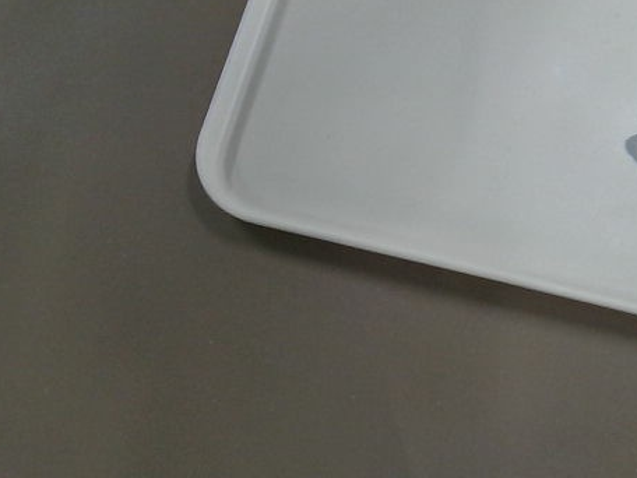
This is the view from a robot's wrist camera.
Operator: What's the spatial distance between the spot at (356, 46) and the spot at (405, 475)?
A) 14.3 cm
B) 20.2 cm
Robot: B
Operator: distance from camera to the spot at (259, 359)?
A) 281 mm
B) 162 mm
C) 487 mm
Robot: A
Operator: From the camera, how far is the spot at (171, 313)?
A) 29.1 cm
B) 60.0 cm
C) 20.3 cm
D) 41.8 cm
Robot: A
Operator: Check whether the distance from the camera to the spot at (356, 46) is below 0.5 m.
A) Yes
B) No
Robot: A
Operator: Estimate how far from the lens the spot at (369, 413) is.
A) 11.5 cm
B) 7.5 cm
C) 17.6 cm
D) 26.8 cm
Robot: D
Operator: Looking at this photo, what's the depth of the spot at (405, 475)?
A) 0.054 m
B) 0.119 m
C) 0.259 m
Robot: C
